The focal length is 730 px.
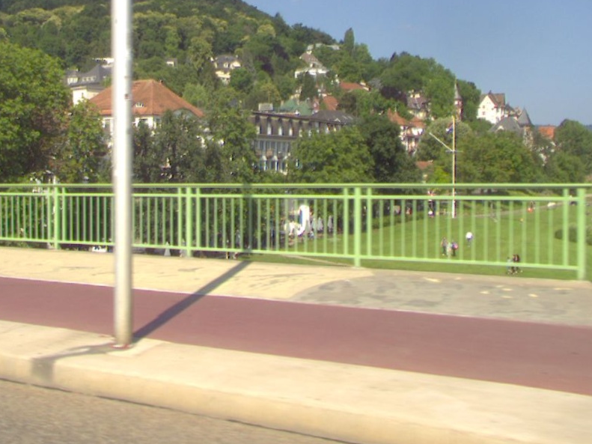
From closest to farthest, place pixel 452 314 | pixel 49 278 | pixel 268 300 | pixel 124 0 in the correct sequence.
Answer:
pixel 124 0 < pixel 452 314 < pixel 268 300 < pixel 49 278

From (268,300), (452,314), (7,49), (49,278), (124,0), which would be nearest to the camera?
(124,0)

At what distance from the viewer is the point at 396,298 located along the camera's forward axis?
7.99 meters

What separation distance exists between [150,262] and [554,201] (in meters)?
5.04

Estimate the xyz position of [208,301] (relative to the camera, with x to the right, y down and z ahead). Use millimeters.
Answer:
(-901, 771, 7449)

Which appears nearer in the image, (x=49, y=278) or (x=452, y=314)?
(x=452, y=314)

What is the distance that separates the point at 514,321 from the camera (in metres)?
6.95

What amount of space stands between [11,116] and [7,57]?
365 centimetres

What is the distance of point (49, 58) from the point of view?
46.3 meters

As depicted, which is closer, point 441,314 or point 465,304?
point 441,314

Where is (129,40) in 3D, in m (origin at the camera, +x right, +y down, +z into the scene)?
(-1.28, -1.34, 5.47)

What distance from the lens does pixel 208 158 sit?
61.3m

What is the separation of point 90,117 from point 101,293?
3915cm

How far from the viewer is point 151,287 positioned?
8.34 m

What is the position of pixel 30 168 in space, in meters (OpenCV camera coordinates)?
(-16.96, -3.18, 44.80)

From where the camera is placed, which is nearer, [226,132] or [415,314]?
[415,314]

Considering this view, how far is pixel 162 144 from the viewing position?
5812 cm

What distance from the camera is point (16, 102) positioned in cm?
4065

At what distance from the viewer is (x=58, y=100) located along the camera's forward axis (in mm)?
43171

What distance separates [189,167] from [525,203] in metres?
52.3

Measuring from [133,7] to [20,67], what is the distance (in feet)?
124

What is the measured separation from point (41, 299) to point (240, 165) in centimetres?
6235

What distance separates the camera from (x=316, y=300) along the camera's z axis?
7.74 metres
